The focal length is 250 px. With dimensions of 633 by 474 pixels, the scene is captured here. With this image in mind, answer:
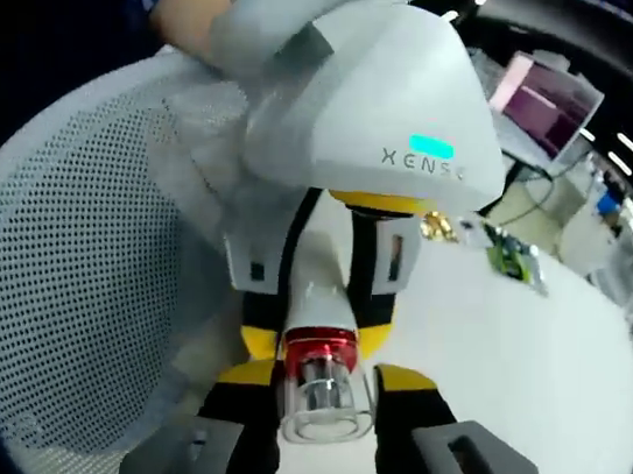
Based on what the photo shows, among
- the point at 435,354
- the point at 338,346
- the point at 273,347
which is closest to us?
the point at 338,346

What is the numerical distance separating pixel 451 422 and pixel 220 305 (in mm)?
187

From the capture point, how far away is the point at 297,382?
0.308 ft

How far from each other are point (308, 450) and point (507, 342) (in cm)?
25.1

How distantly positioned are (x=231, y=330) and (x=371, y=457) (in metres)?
0.15

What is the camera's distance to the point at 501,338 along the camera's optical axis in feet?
0.70

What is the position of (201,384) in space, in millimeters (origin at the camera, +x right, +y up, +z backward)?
(-90, -110, -148)

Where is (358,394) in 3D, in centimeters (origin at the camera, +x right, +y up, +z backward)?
(1.7, -6.6, -8.8)

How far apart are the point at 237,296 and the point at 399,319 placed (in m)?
0.15

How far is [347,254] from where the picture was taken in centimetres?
25.8

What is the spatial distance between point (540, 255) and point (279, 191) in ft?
1.75

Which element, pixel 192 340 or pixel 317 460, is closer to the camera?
pixel 317 460

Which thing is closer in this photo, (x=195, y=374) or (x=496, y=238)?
(x=195, y=374)

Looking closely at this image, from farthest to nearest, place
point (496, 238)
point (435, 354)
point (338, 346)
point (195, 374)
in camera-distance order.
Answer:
point (496, 238)
point (435, 354)
point (195, 374)
point (338, 346)

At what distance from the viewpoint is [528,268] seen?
0.30m

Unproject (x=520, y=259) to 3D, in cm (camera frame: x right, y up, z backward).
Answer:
(34.6, -3.3, -31.5)

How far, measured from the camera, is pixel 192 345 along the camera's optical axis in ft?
0.54

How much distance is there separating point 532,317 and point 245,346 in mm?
373

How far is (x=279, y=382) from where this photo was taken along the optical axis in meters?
0.09

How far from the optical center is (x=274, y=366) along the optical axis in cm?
9.6

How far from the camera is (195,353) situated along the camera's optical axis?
0.16 meters

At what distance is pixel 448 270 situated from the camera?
0.27 m

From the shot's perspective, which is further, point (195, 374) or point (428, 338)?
point (428, 338)
